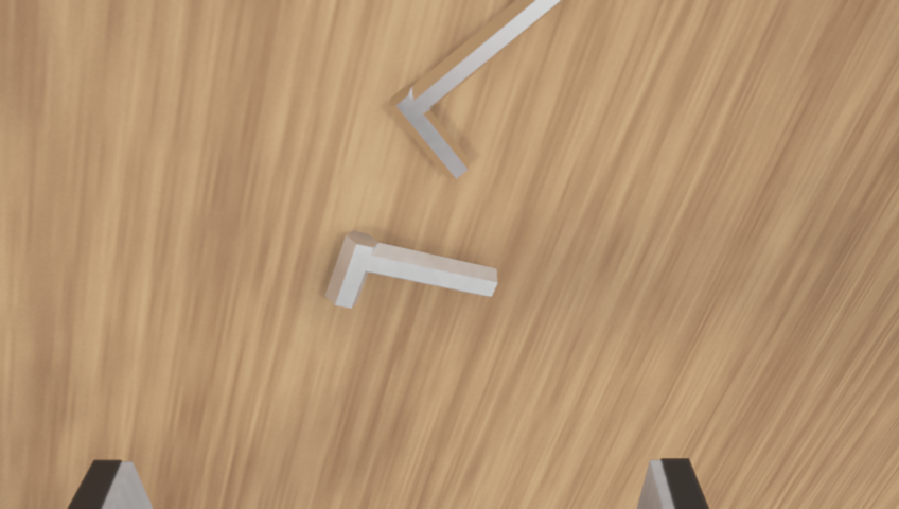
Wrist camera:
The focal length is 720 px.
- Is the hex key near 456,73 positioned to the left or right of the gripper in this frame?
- Right
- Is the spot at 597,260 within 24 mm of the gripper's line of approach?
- No
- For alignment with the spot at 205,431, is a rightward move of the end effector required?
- No
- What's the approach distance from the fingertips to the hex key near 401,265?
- 68 mm
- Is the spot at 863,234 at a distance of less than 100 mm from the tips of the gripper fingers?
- No
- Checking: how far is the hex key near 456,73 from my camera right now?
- 167 mm
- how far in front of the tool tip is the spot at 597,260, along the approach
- 89 mm
